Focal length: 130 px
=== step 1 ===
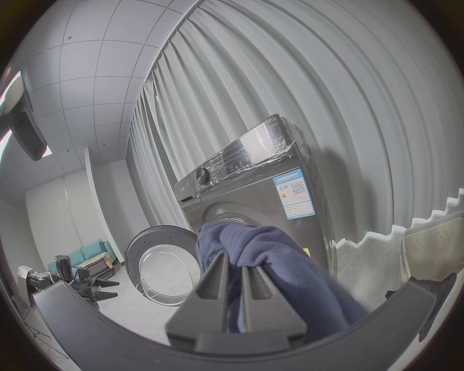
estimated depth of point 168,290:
47 centimetres
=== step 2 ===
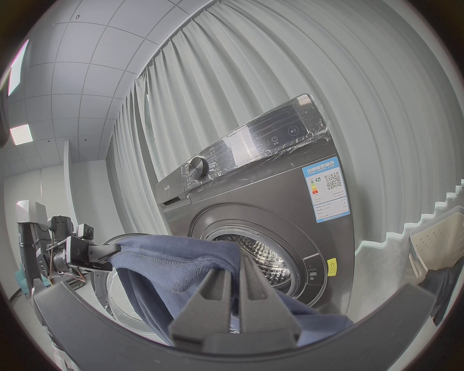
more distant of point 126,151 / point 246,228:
point 126,151
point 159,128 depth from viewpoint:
120 centimetres
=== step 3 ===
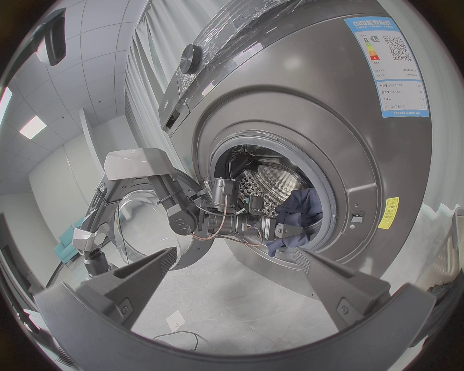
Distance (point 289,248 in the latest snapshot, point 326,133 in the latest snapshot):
28 centimetres
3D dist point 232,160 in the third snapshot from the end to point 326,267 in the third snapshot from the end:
39 centimetres
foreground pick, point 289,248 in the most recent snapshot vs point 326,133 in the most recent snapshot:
point 326,133 in the most recent snapshot
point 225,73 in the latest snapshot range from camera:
15 centimetres
